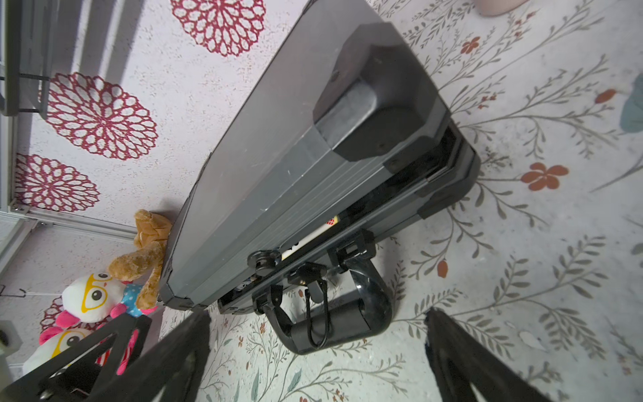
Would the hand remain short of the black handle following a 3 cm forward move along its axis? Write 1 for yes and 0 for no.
1
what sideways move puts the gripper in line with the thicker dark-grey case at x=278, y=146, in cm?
left 2.6 cm
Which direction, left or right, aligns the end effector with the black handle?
right
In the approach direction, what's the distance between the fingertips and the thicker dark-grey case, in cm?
7.0 cm
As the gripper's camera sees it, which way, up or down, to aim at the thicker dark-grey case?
up
